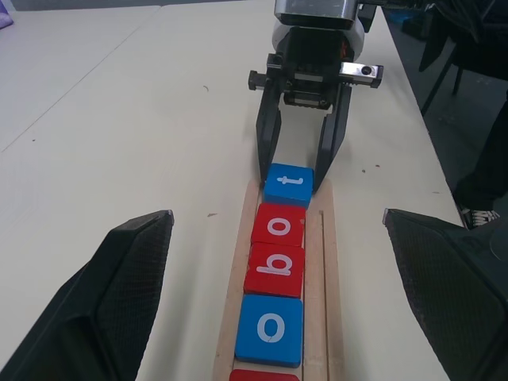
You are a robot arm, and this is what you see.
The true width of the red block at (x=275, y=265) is 3 cm.
